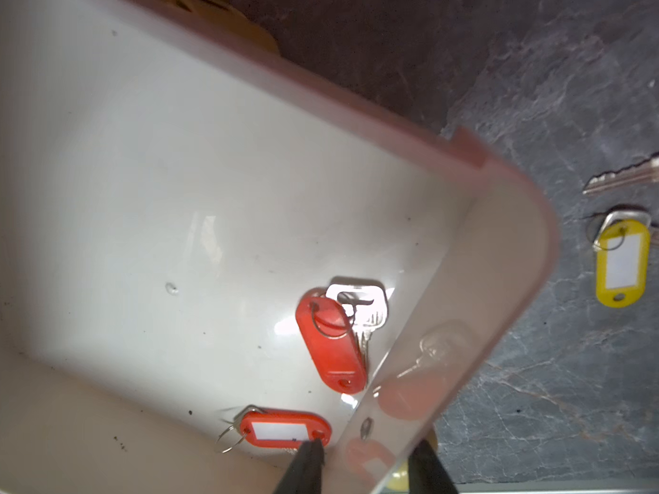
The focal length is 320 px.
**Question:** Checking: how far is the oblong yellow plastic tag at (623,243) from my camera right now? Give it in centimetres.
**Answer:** About 16.5 centimetres from the camera.

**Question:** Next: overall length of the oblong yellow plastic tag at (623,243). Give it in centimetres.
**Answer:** It's 4.8 centimetres long.

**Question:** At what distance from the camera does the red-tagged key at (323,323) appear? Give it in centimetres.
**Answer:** Roughly 13.0 centimetres.

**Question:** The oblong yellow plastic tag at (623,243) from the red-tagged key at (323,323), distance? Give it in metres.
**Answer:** I'd say 0.159 metres.

